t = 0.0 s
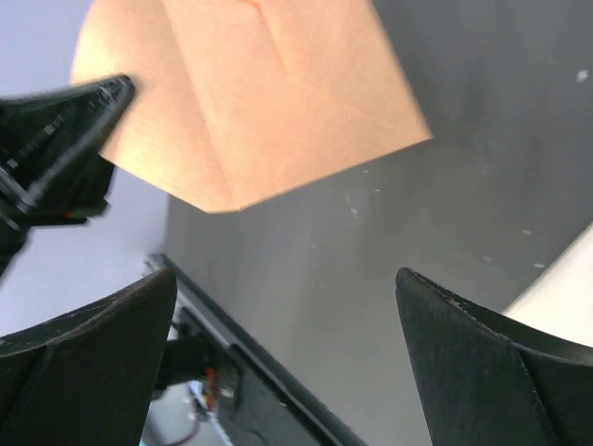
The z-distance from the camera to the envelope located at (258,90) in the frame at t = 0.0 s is 0.203 metres.
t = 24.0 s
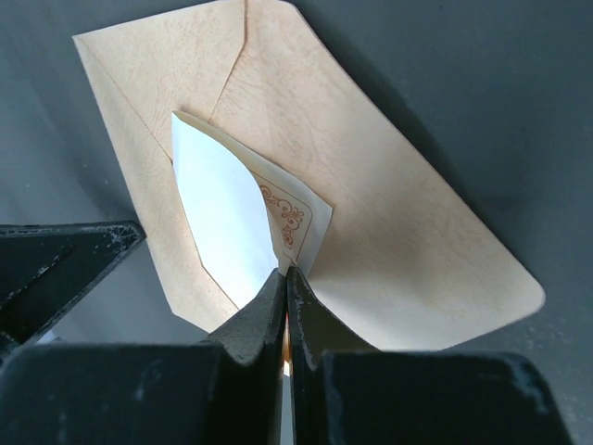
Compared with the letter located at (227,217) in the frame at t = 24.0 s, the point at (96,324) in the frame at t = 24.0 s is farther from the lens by 0.239 metres.
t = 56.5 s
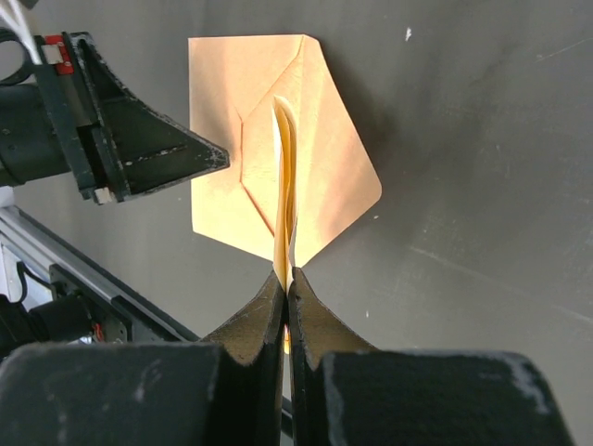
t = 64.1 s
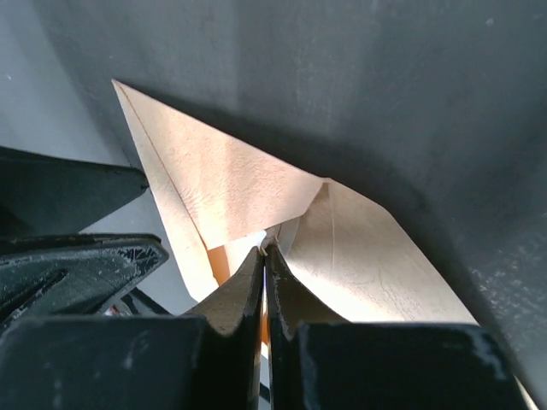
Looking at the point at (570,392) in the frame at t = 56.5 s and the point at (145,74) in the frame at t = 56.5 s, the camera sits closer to the point at (570,392) in the frame at t = 56.5 s.
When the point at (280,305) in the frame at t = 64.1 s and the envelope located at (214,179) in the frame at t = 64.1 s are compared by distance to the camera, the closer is the point at (280,305) in the frame at t = 64.1 s.
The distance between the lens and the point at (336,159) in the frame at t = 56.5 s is 0.242 metres.
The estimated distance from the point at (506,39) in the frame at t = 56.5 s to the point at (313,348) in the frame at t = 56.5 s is 0.184 metres.
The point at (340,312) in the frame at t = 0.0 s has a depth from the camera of 0.338 metres.
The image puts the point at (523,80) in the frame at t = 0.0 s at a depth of 0.222 metres.
